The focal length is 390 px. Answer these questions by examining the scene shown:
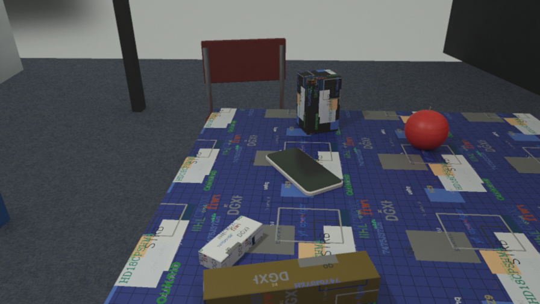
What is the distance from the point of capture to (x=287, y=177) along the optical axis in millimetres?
656

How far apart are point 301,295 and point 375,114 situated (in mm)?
599

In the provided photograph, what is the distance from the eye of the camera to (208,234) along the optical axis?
53.2cm

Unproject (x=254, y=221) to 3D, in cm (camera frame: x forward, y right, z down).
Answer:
(52.1, -2.1, 9.2)

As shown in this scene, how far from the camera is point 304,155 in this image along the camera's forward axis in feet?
2.348

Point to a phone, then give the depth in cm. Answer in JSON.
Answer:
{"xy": [304, 171], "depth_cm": 66.5}

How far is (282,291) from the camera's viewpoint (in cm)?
39.7

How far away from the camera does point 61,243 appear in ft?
6.186

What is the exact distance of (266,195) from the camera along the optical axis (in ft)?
2.023

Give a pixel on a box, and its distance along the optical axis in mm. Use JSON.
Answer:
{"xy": [231, 243], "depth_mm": 481}

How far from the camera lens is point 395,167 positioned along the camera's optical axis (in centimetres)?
68.9

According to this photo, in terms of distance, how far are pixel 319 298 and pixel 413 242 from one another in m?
0.175

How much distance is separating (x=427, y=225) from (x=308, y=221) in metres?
0.165

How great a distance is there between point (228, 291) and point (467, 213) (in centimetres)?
37.5

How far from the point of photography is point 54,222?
6.675 ft

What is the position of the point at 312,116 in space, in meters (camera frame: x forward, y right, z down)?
(0.799, 0.086, -0.072)

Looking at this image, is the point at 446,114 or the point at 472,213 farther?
the point at 446,114

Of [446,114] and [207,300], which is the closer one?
[207,300]

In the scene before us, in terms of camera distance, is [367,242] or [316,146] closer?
[367,242]
